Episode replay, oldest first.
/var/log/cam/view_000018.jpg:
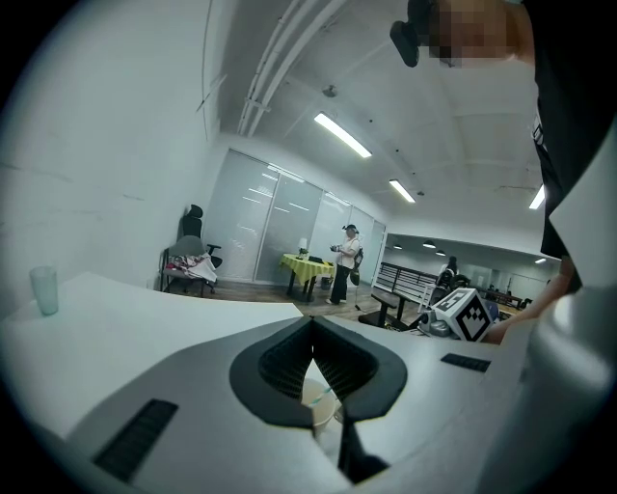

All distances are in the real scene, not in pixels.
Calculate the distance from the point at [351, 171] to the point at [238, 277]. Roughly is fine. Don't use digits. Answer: Three hundred sixty-four centimetres
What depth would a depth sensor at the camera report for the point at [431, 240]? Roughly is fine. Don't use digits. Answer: Four hundred seventy-nine centimetres
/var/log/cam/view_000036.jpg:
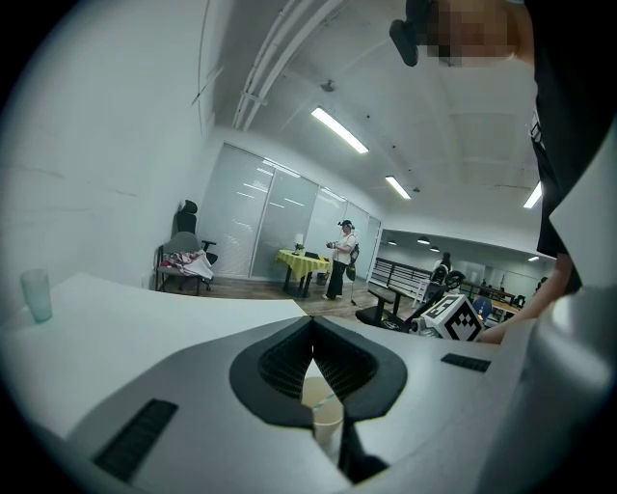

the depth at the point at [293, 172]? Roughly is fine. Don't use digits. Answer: Two hundred seventy-three centimetres
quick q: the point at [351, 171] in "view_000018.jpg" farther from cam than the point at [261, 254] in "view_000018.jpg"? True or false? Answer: True
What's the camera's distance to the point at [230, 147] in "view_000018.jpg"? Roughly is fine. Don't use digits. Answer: Two hundred two centimetres
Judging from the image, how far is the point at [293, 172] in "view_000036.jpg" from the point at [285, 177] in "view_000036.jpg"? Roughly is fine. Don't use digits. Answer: Twenty-two centimetres
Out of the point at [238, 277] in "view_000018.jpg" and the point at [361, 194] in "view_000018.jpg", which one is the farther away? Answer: The point at [361, 194] in "view_000018.jpg"
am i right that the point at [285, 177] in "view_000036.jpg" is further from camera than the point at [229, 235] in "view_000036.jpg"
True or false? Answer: True
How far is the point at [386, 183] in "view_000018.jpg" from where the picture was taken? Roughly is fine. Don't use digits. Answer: Three hundred seventy-seven centimetres
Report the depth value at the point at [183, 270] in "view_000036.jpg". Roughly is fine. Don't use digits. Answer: One hundred sixteen centimetres
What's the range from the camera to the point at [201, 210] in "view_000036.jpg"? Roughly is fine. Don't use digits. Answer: One hundred ninety-nine centimetres
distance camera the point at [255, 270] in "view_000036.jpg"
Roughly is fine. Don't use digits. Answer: Two hundred sixty-eight centimetres
